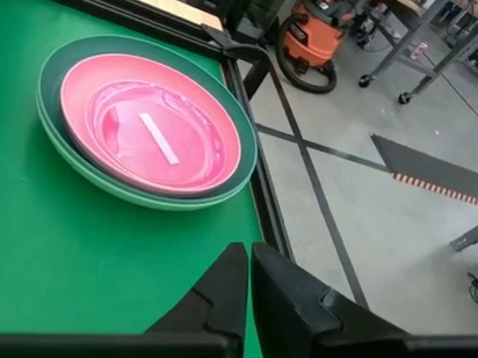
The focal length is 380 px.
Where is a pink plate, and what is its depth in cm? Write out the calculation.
Pixel: (157, 133)
Edge pixels: (62, 82), (236, 168)
Size in the image = sqrt((236 - 62)^2 + (168 - 82)^2) = 194 px
Physical size ≈ 19.4 cm
Distance = focal length * physical size / size in the image = 380 * 19.4 / 194 = 38.0 cm
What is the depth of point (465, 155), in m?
3.581
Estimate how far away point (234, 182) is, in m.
0.401
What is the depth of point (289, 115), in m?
2.549
